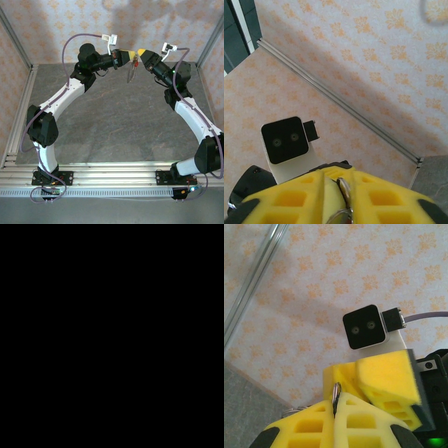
### Which of the surface at x=273, y=416 and the surface at x=421, y=391 is the camera farther from? Use a full sentence.
Between the surface at x=273, y=416 and the surface at x=421, y=391, the one lying at greater depth is the surface at x=273, y=416.

### Distance from the surface at x=271, y=282 to the surface at x=273, y=416? A rough figure will do. Use a full sentence.
A straight line from the surface at x=273, y=416 to the surface at x=271, y=282 would be 46 centimeters long.

### For the surface at x=438, y=248 and the surface at x=271, y=282, which is farther from the camera? Use a full sentence.
Given the surface at x=438, y=248 and the surface at x=271, y=282, the farther one from the lens is the surface at x=271, y=282.

### Could you work out the distance between the surface at x=421, y=391 and the surface at x=412, y=255? A rough figure will do. Reply in plain English.
Straight-line distance, the surface at x=421, y=391 to the surface at x=412, y=255: 57 centimeters.

### How far away from the viewer does the surface at x=326, y=255 sit? A rough figure will do. Use a full sentence.
The surface at x=326, y=255 is at a depth of 60 centimeters.

### How far is the surface at x=412, y=255 from me, looking through this camera? A rough figure will do. Use a full sentence.
The distance from the camera to the surface at x=412, y=255 is 56 centimeters.

### Please tell me the depth of the surface at x=420, y=350 as seen from the camera. A rough figure will do. Use a full sentence.
The surface at x=420, y=350 sits 62 centimeters from the camera.

### How long would a straight line from the surface at x=438, y=248 to the surface at x=420, y=350 be? A rough figure will do. Use a full sentence.
As the crow flies, the surface at x=438, y=248 to the surface at x=420, y=350 is 32 centimeters.

